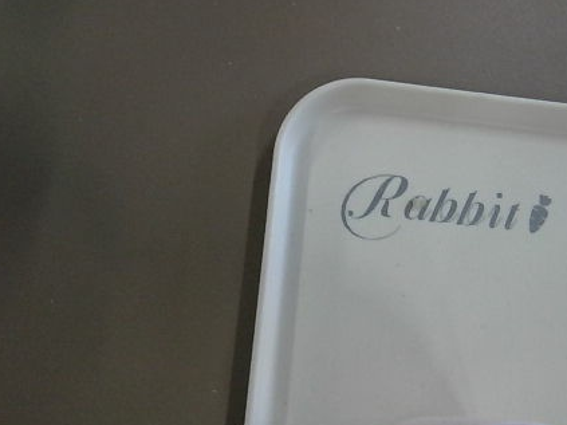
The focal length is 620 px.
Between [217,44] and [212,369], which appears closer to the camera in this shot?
[212,369]

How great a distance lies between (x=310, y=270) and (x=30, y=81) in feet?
0.438

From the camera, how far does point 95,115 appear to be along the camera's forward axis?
0.251m

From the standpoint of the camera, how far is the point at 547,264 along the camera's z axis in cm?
24.9

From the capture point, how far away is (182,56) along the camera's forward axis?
0.846ft

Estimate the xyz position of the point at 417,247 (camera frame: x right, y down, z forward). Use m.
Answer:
(0.054, 0.014, 0.247)

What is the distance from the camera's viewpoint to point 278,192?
0.242 metres

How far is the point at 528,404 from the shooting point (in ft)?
0.784

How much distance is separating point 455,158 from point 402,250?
4.5 centimetres

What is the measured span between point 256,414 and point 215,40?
0.149 m

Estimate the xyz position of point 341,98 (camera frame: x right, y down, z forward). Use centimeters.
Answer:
(2.3, -4.6, 24.9)

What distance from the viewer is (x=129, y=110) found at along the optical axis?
0.252 meters

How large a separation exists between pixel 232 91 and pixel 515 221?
5.05 inches

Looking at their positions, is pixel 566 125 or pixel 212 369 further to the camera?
pixel 566 125

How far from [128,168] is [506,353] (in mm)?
165

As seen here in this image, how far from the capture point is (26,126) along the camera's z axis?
0.817 feet

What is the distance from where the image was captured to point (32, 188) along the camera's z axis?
0.245 metres

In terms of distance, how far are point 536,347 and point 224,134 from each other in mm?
151

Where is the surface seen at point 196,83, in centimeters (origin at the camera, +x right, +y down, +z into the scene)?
(-3.5, -5.3, 25.6)

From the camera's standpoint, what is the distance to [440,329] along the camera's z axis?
0.242m
